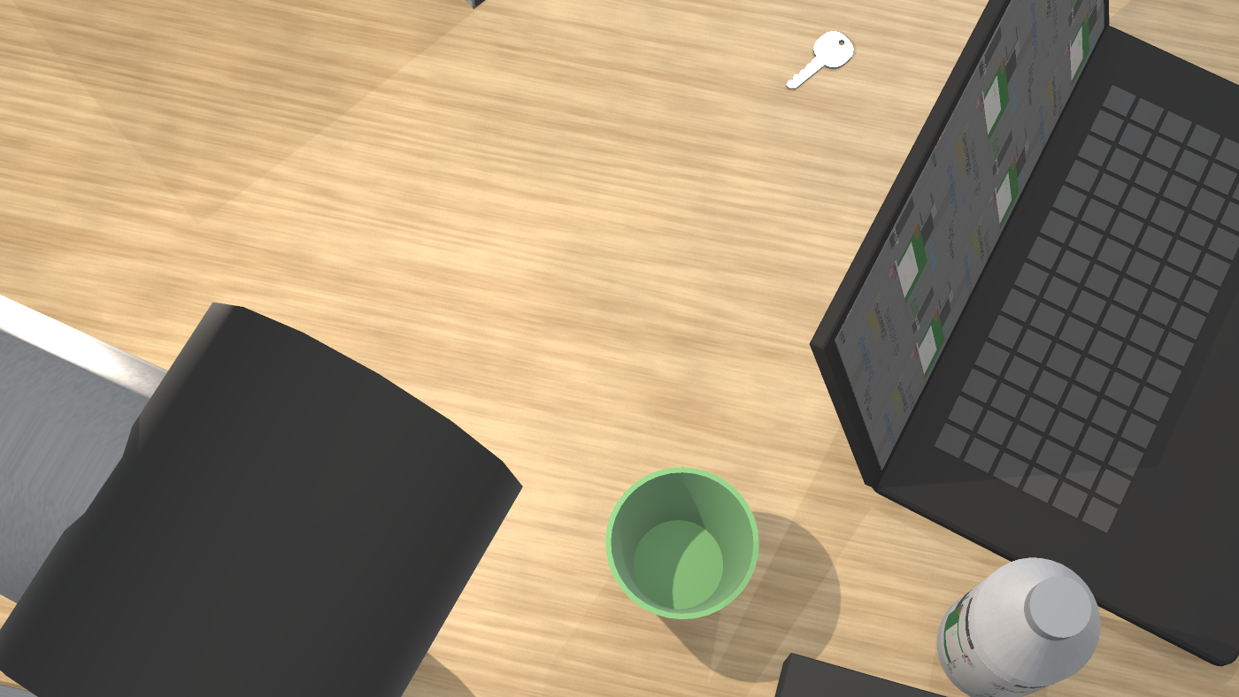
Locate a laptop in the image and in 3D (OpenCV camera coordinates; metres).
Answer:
(1061,318), at (0.267, -0.018, 1.055)

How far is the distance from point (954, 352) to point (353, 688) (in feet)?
2.31

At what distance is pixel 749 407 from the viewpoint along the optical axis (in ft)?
3.46

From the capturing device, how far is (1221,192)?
3.533ft

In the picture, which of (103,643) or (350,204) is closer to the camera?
(103,643)

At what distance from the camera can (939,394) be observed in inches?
41.05

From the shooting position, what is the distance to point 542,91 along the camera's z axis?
1112 millimetres

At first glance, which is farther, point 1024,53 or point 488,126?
point 488,126

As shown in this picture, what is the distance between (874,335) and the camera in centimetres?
90.8

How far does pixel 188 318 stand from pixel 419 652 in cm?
68.9

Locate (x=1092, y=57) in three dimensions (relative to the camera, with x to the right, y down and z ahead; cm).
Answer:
(29.9, -18.4, 110.4)

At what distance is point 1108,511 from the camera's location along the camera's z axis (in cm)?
102.2

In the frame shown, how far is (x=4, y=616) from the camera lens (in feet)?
3.35

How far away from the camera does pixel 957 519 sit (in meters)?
1.02

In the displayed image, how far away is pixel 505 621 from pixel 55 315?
0.34m

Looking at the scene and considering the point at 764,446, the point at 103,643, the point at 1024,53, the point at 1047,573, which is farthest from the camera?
the point at 764,446

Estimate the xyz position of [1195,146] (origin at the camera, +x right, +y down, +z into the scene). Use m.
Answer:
(0.357, -0.125, 1.086)

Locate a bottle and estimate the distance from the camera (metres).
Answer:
(1019,630), 0.877 metres

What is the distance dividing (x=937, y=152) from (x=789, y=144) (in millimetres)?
222
